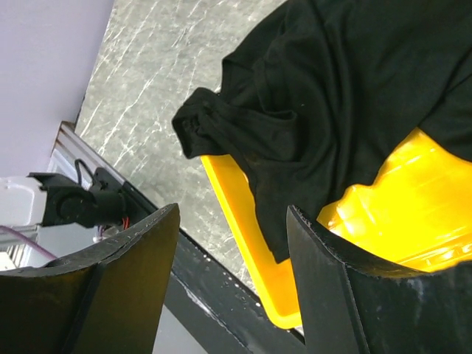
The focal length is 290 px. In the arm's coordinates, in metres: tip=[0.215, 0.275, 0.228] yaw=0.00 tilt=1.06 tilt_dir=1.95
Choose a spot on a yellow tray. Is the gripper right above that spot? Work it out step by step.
Yellow tray: at (410, 219)
Going straight down, the gripper lands at: (344, 203)
Error right in the image ~ 0.064 m
Error up in the image ~ -0.015 m
Image right, in the arm's axes = (cos(yaw), sin(yaw)) = (cos(0.00), sin(0.00)) = (1.000, 0.000)
Image up, in the arm's axes = (-sin(yaw), cos(yaw)) = (0.000, 1.000)
Move = error right * image right + error up * image up = 0.064 * (1.000, 0.000) + (-0.015) * (0.000, 1.000) = (0.064, -0.015) m
New position = tip + move = (0.215, 0.275) + (0.064, -0.015) = (0.279, 0.260) m
Distance to move = sqrt(0.064**2 + (-0.015)**2) = 0.066 m
Lined up (within 0.02 m)? 0.066 >= 0.02, so no
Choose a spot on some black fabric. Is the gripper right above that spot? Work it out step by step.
Black fabric: at (330, 82)
Going straight down, the gripper lands at: (344, 203)
Error right in the image ~ 0.004 m
Error up in the image ~ 0.119 m
Image right, in the arm's axes = (cos(yaw), sin(yaw)) = (cos(0.00), sin(0.00)) = (1.000, 0.000)
Image up, in the arm's axes = (-sin(yaw), cos(yaw)) = (0.000, 1.000)
Move = error right * image right + error up * image up = 0.004 * (1.000, 0.000) + 0.119 * (0.000, 1.000) = (0.004, 0.119) m
New position = tip + move = (0.215, 0.275) + (0.004, 0.119) = (0.219, 0.394) m
Distance to move = sqrt(0.004**2 + 0.119**2) = 0.119 m
Lined up (within 0.02 m)? 0.119 >= 0.02, so no
